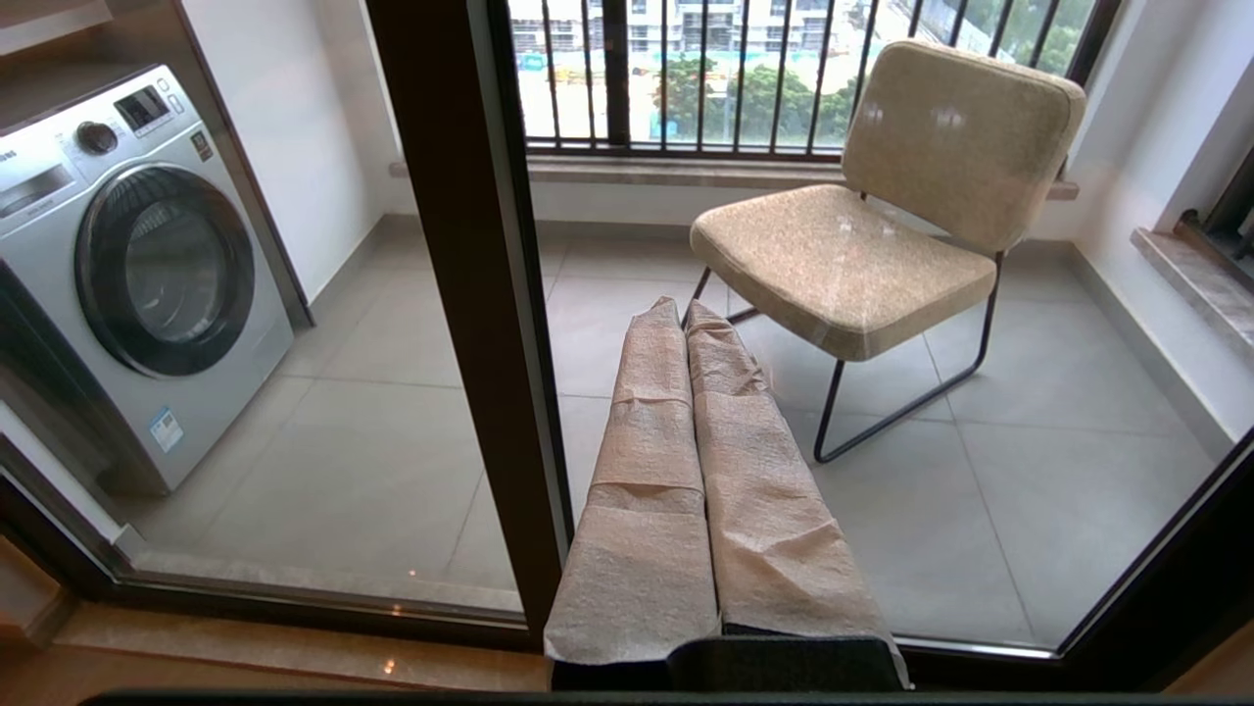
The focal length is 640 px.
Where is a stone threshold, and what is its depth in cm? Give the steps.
Pixel: (1181, 258)
Opposite edges: (1189, 304), (1225, 270)
Size in the image = sqrt((1225 - 1189)^2 + (304 - 270)^2) = 50 px
Actual size: about 12.1 cm
Depth = focal length * actual size / size in the image = 640 * 12.1 / 50 = 154.9 cm
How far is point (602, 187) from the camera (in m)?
2.095
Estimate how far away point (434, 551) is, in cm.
127.9
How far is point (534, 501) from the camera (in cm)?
88.0
